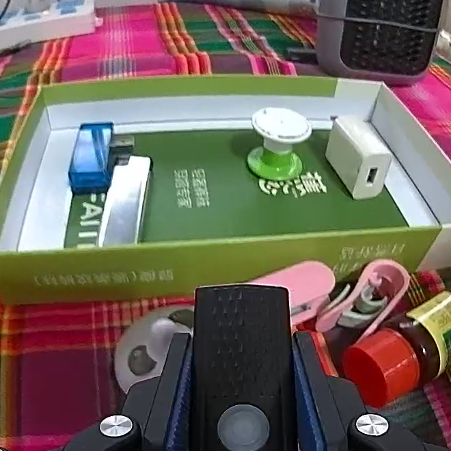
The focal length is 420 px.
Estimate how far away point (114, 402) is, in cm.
14.9
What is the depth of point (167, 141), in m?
0.263
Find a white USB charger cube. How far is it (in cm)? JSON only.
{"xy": [359, 155], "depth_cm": 22.2}
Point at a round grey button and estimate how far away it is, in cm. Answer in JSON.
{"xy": [240, 427], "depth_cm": 9.8}
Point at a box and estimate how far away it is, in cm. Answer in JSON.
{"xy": [28, 263], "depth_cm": 15.3}
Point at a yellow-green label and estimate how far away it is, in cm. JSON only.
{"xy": [445, 316], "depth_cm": 15.2}
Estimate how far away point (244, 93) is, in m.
0.273
